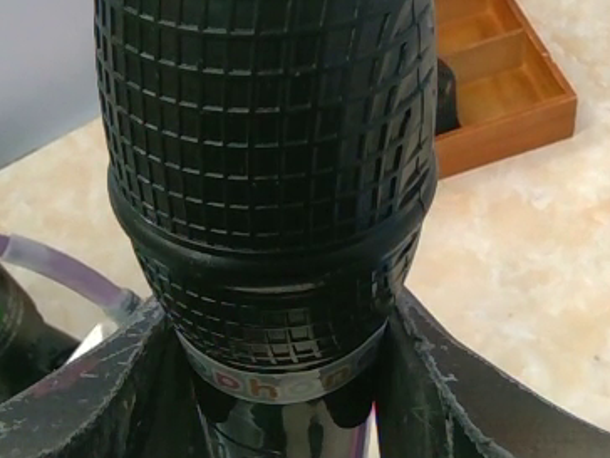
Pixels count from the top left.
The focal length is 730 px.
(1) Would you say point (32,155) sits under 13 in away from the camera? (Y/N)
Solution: N.
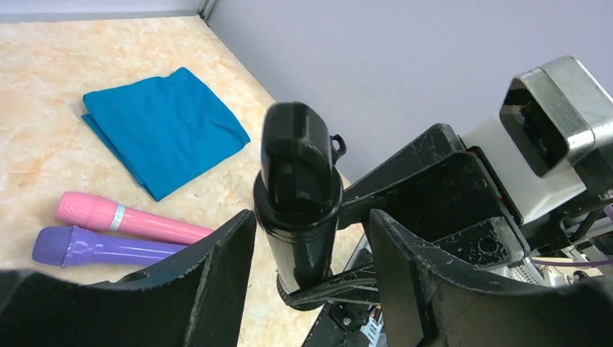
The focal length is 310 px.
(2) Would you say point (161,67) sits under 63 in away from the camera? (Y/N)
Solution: Y.
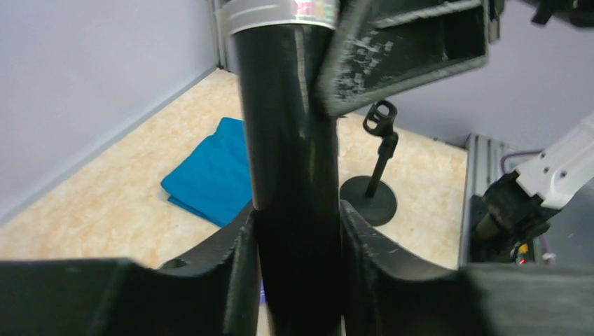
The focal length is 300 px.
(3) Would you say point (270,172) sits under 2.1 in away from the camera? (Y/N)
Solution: N.
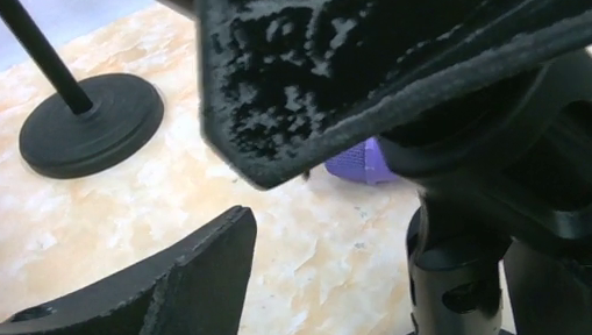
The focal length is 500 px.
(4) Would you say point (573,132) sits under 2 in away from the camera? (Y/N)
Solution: N.
